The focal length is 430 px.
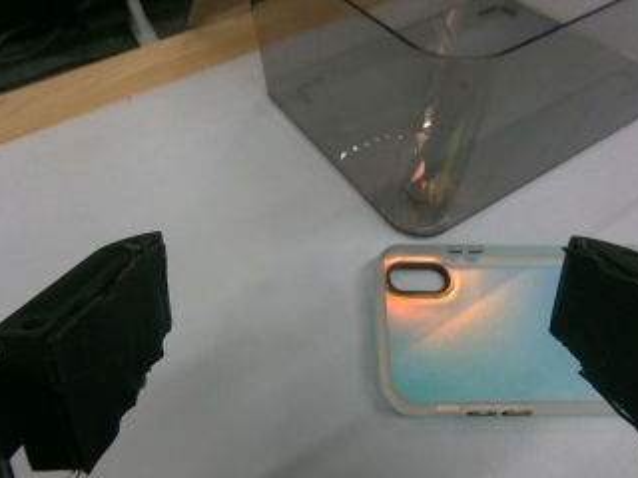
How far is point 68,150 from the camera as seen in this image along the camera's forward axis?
267 millimetres

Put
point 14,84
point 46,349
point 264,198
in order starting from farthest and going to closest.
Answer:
point 14,84 > point 264,198 > point 46,349

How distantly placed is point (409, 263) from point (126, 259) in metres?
0.148

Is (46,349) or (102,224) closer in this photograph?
(46,349)

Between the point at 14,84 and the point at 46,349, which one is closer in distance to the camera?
the point at 46,349

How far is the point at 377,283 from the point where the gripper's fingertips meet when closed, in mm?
90

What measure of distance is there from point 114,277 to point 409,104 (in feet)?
0.395

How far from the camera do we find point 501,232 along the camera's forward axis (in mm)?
215

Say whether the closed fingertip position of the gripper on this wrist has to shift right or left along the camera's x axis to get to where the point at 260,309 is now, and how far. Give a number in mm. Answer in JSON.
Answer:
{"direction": "left", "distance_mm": 37}

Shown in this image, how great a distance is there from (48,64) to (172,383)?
1671 mm

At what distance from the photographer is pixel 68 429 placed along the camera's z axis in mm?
63

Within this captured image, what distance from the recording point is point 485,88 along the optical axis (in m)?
0.146

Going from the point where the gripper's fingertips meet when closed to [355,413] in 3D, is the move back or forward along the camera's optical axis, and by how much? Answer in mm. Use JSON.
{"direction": "forward", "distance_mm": 54}

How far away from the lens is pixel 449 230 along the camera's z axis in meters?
0.217

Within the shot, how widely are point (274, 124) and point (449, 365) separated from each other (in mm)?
175

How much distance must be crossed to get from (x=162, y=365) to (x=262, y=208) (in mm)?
92

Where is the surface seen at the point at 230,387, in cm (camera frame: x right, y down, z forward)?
(-3.6, 6.1, 17.6)

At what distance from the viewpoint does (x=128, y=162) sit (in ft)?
0.846

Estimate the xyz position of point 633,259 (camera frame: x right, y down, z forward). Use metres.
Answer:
(0.057, 0.004, 0.078)

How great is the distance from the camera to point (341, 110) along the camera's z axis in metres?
0.205

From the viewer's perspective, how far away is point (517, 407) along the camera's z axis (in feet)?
0.543

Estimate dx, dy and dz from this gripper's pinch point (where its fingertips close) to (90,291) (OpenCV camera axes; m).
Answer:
(-0.047, 0.001, -0.043)

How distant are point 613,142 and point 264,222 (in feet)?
0.675

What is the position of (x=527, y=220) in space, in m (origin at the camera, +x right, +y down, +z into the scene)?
(0.106, -0.010, 0.218)

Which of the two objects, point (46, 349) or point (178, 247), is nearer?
point (46, 349)

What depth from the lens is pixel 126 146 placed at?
26.6 cm

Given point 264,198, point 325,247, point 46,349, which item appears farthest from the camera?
point 264,198
